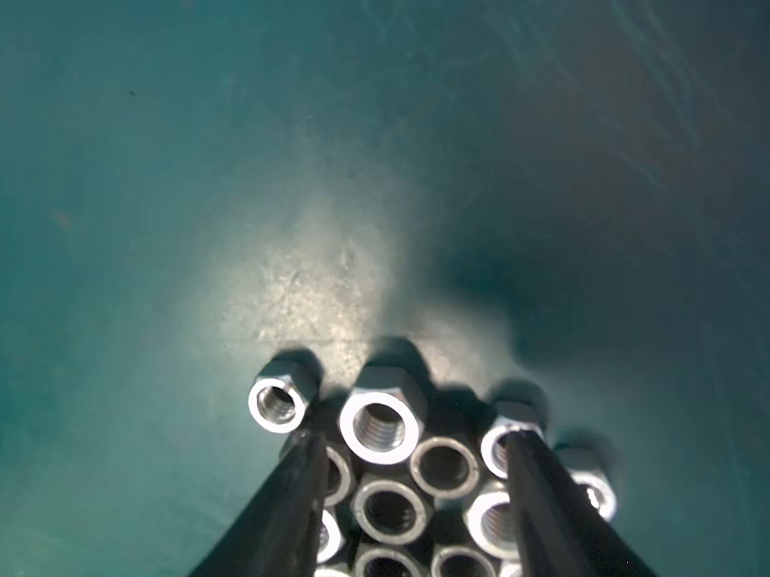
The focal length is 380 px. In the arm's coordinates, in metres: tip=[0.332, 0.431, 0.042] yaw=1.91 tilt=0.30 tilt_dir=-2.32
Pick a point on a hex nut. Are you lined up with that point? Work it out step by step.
Hex nut: pixel (384, 412)
Spot straight below the gripper: (416, 429)
Offset right in the image ≈ -0.010 m
Offset up in the image ≈ 0.000 m
Image right, in the arm's axes = (cos(yaw), sin(yaw)) = (cos(1.91), sin(1.91)) = (-0.333, 0.943)
Image up, in the arm's axes = (-sin(yaw), cos(yaw)) = (-0.943, -0.333)
Move = offset right × image right + offset up × image up = -0.010 × (-0.333, 0.943) + 0.000 × (-0.943, -0.333) = (0.003, -0.009) m
New position = tip + move = (0.332, 0.431) + (0.003, -0.009) = (0.335, 0.422) m
Distance to move = √(0.003² + (-0.009)²) = 0.009 m
Lined up (within 0.02 m)? 0.009 < 0.02, so yes
